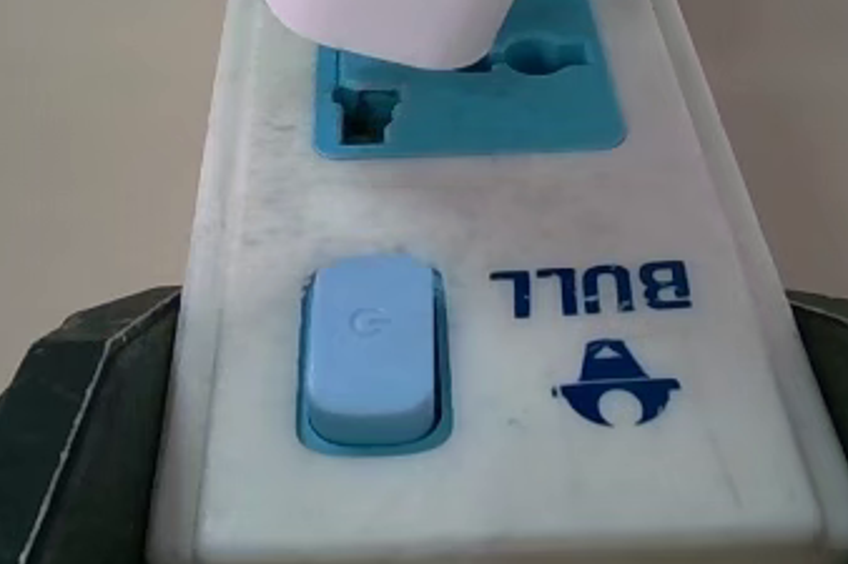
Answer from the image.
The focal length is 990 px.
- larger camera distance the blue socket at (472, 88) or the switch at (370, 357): the blue socket
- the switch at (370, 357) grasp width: 1.2 cm
